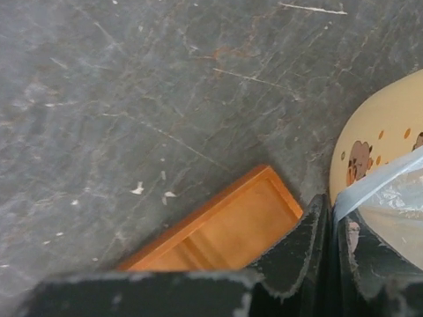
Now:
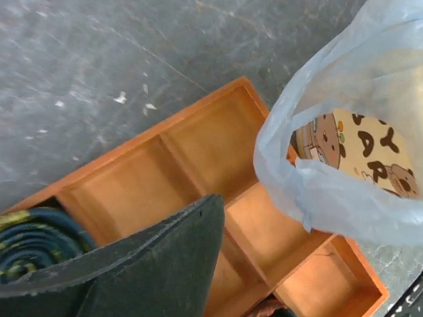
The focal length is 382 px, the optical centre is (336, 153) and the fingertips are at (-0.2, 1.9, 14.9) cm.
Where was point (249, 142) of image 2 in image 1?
[277, 222]
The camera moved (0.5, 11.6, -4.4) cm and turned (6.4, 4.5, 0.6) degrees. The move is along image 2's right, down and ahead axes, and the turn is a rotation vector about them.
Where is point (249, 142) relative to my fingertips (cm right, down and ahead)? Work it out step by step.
In image 1: (277, 222)
Lens distortion: small
Without the rotation = (277, 222) rotated by (-6.4, -4.5, -0.6) degrees = (245, 269)
Shift in y = 269 - 142 = 127 px
Pixels from centre = 269 - 153 = 116 px
Depth = (focal length * move down - pixels from centre * move ahead) / shift = (382 * 11.6 - 116 * (-4.4)) / 127 = (4431.2 - (-510.4)) / 127 = 4941.6 / 127 = 38.9 cm
Right of the camera = (x - centre x) * depth / focal length = (249 - 336) * 38.9 / 382 = -8.9 cm
Down from the camera = (y - centre y) * depth / focal length = (142 - 153) * 38.9 / 382 = -1.1 cm
Offset = (right, down, depth) - fingertips = (-8.9, -1.1, 38.9) - (-0.2, 1.9, 14.9) = (-8.7, -3.0, 24.0) cm
If I closed now, would that point be between the fingertips? no
